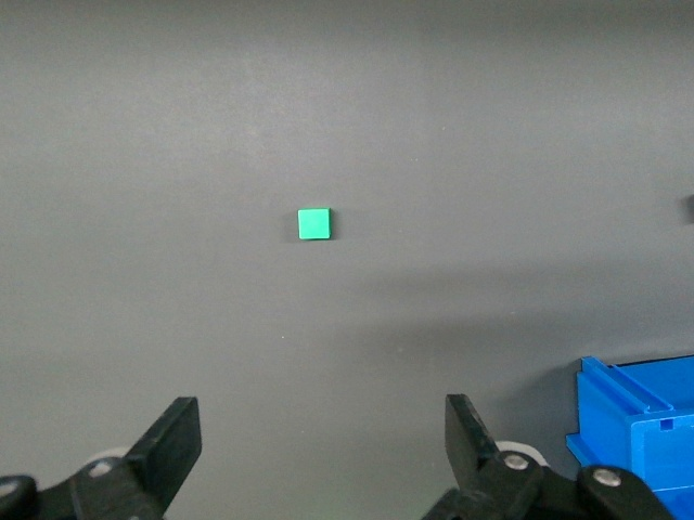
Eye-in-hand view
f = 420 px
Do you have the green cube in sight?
Yep.

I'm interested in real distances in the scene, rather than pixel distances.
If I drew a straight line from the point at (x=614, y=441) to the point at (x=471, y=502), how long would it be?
About 515 millimeters.

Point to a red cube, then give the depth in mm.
Not in frame.

